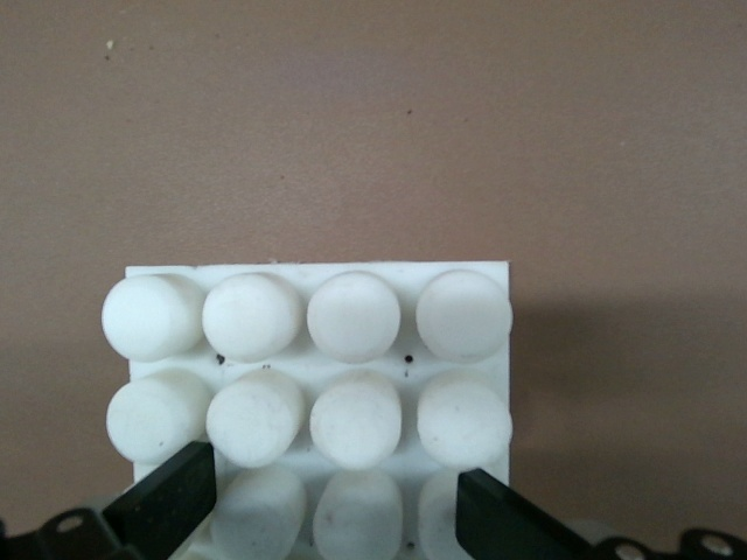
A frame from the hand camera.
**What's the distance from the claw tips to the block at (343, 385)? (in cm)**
Distance is 5 centimetres.

